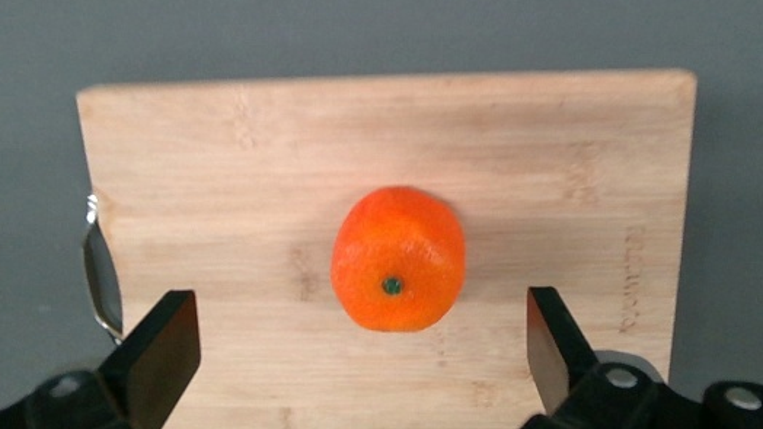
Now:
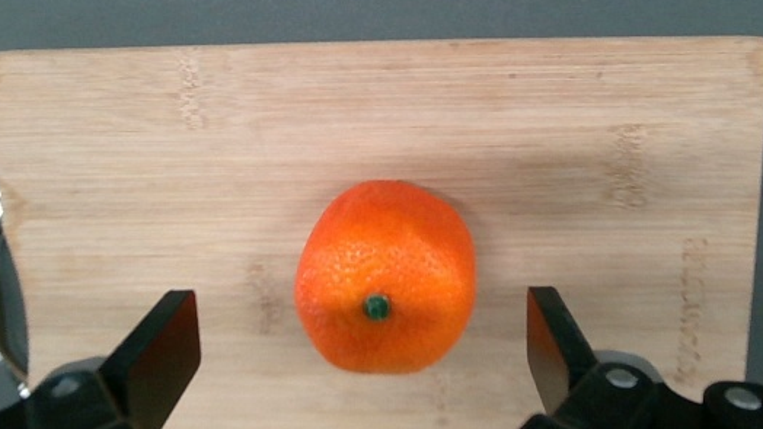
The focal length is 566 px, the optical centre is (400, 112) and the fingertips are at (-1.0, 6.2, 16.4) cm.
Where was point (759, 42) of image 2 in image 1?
[687, 76]
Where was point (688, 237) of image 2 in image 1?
[630, 226]
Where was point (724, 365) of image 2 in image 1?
[658, 320]
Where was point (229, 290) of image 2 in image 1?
[276, 268]
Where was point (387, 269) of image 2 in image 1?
[399, 260]
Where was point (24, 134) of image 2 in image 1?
[112, 153]
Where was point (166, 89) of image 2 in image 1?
[223, 118]
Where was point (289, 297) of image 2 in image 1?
[323, 274]
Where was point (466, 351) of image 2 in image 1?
[459, 312]
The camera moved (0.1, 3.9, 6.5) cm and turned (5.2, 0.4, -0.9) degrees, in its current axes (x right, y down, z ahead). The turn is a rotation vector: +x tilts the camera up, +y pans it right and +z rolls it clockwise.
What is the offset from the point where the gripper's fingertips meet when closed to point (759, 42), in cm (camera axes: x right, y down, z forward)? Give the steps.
Same point in image 1: (687, 76)
Lens distortion: small
With the camera's turn undone = (687, 76) rotated by (-5.2, -0.4, 0.9) degrees = (682, 132)
Shift in y = 132 - 42 = 90 px
Pixels from centre = 132 - 112 = 20 px
Depth = (focal length * move down - pixels from centre * move ahead) / shift = (566 * 3.9 - 20 * 6.5) / 90 = (2207.4 - 130) / 90 = 2077.4 / 90 = 23.1 cm
Right of the camera ~ 14.8 cm
Down from the camera ~ -2.9 cm
Offset = (right, down, depth) - fingertips = (14.8, -2.9, 23.1) - (-1.0, 6.2, 16.4) = (15.8, -9.1, 6.7) cm
Would the fingertips close on that exact spot? no
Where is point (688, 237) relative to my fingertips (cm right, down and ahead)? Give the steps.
Same point in image 1: (630, 226)
Lens distortion: small
With the camera's turn undone = (630, 226) rotated by (-5.2, -0.4, 0.9) degrees = (628, 284)
Shift in x = 628 - 688 = -60 px
Pixels from centre = 628 - 400 = 228 px
Depth = (focal length * move right - pixels from centre * move ahead) / shift = (566 * 0.1 - 228 * 6.5) / (-60) = (56.6 - 1482) / (-60) = -1425.4 / (-60) = 23.8 cm
Right of the camera = (x - centre x) * depth / focal length = (688 - 400) * 23.8 / 566 = 12.1 cm
Down from the camera = (y - centre y) * depth / focal length = (237 - 112) * 23.8 / 566 = 5.3 cm
Offset = (right, down, depth) - fingertips = (12.1, 5.3, 23.8) - (-1.0, 6.2, 16.4) = (13.1, -0.9, 7.4) cm
Would the fingertips close on that exact spot? no
